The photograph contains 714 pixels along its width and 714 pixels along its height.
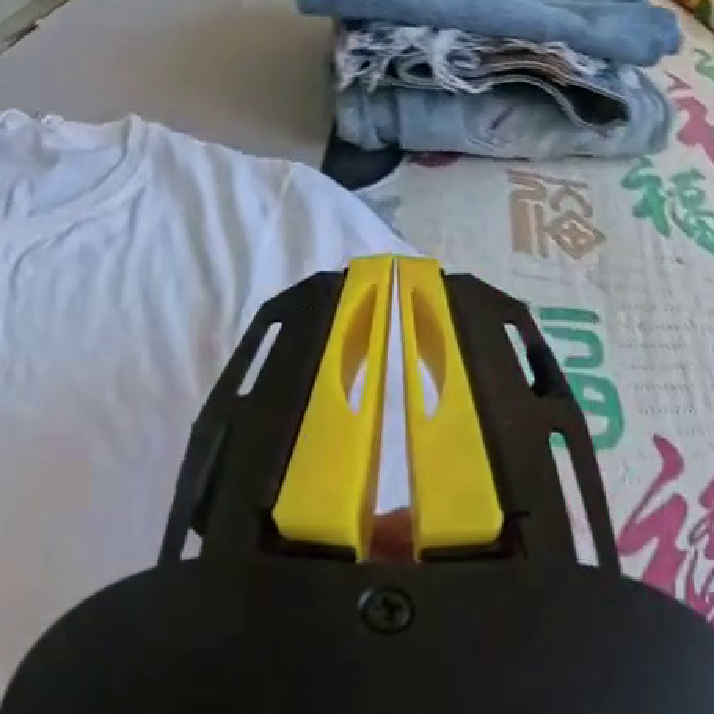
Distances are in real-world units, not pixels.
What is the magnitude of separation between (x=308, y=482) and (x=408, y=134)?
1.149ft

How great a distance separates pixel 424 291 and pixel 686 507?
0.963 feet

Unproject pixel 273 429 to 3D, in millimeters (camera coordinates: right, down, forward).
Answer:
(-14, 13, 78)

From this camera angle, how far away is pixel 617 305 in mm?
325

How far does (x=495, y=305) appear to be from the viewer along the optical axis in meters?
0.098

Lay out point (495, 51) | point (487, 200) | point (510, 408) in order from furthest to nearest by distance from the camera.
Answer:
point (487, 200) > point (495, 51) > point (510, 408)

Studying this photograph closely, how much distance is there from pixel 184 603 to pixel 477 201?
380mm

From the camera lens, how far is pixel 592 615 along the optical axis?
0.048 metres

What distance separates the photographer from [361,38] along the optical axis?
26.4cm

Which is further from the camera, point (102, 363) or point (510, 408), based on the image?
point (102, 363)

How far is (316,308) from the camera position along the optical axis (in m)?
0.100

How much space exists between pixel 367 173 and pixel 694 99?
1.847 feet

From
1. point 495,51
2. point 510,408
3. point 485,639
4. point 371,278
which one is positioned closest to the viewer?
point 485,639

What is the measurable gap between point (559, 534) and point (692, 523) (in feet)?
0.975

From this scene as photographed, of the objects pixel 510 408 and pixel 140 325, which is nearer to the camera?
pixel 510 408

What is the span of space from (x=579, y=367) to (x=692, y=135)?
41.9 cm

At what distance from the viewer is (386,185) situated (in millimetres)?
372

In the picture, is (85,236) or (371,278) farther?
(85,236)

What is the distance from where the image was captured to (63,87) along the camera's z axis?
16.55 inches

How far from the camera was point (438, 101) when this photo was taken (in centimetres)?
32.3

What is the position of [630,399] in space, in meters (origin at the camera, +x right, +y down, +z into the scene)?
(0.198, 0.038, 0.293)

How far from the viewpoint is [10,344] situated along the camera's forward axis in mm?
280

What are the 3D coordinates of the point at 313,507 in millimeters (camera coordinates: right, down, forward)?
(-7, 23, 68)
